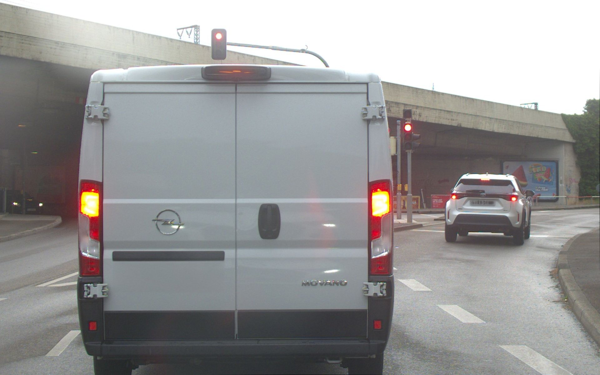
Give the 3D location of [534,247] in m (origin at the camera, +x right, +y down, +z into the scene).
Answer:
(5.06, 1.36, 22.90)

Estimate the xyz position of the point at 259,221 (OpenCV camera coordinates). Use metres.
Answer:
(-0.24, 0.24, 6.69)

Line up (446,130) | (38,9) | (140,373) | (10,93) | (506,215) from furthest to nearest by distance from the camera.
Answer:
(446,130) > (10,93) > (38,9) > (506,215) > (140,373)

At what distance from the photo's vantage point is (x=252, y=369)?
6.77 meters

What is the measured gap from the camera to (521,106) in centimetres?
6517

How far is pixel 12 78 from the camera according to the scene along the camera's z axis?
39349 millimetres

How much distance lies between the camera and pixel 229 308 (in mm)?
6735

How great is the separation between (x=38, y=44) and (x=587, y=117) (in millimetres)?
45468

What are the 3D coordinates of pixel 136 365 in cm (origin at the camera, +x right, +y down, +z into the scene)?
(-101, 112, 667)

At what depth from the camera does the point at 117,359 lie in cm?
663

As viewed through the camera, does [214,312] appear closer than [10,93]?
Yes

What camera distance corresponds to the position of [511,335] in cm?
1064

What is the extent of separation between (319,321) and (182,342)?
0.86 meters

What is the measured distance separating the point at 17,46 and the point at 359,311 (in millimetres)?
31780

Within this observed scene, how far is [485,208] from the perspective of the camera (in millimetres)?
23537

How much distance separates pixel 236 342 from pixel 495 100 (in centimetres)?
5764

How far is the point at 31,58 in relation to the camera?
3775 cm

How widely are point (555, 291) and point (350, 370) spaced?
739 cm

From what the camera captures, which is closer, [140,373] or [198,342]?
[198,342]

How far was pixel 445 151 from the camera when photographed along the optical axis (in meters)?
71.9

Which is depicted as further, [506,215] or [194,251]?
[506,215]

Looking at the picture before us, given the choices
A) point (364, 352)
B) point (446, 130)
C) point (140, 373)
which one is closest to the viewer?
point (364, 352)

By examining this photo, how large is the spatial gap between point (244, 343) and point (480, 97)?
56.1m
